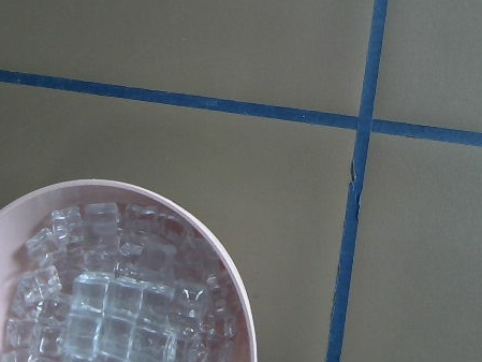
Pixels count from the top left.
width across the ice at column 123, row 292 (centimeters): 2.4
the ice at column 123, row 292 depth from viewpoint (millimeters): 331
